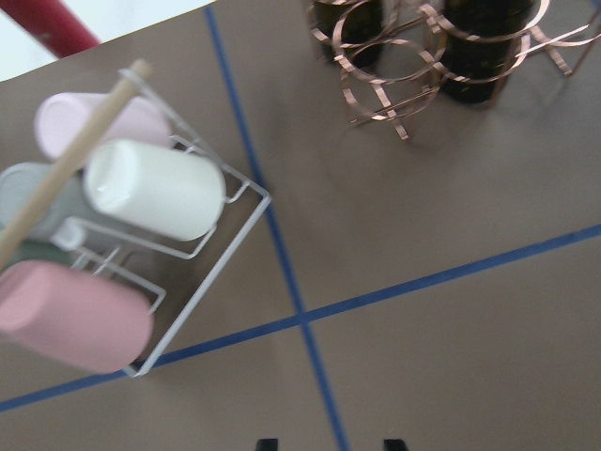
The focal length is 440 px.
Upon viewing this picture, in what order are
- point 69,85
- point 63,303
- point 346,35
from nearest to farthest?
point 63,303 < point 346,35 < point 69,85

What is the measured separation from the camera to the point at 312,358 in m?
0.407

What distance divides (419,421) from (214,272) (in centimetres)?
23.4

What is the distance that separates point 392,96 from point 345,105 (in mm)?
50

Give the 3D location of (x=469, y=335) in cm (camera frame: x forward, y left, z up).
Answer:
(39.0, -15.0, -9.6)

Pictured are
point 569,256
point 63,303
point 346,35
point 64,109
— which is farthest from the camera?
point 346,35

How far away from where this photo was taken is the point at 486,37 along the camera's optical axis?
0.358 m

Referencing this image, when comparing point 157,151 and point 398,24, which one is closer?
point 157,151

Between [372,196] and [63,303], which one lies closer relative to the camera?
[63,303]

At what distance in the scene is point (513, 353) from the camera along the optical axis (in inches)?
14.98

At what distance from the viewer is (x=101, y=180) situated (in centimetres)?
30.7

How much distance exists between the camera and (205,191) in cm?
34.3

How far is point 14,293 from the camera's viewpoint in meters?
0.300

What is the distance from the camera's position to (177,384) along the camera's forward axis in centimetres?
42.2

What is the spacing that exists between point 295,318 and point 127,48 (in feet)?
1.276

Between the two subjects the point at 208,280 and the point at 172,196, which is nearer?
the point at 172,196

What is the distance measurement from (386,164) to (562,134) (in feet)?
0.556

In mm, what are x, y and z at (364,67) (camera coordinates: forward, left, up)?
(474, -69, 174)

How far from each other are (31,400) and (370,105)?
1.516 feet

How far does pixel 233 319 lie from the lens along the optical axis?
428 mm

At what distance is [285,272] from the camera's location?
432 mm

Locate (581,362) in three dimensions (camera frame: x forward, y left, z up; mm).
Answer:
(370, -239, -114)

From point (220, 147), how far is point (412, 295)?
25.5cm
